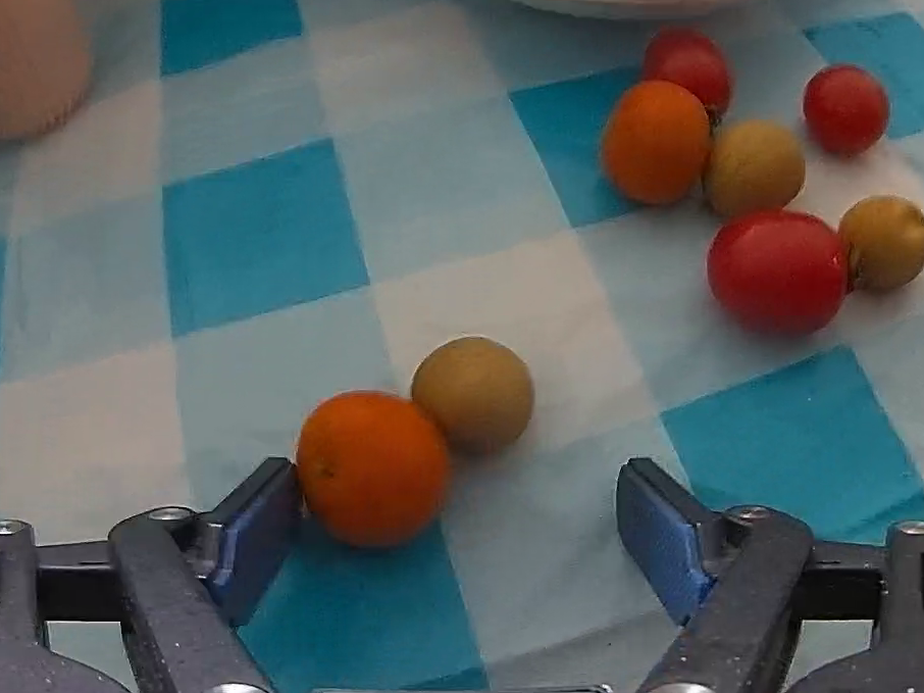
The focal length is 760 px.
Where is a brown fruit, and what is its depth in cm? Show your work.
Pixel: (472, 395)
Edges: (438, 347), (517, 439)
Span in the image = √((517 - 438)² + (439 - 347)²) = 121 px
Real span ≈ 2.6 cm
Distance from the camera = focal length × real span / span in the image = 760 × 2.6 / 121 = 16.3 cm
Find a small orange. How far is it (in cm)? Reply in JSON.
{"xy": [375, 466], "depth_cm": 14.0}
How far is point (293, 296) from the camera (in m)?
0.199
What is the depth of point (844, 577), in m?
0.086
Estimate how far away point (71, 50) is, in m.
0.239
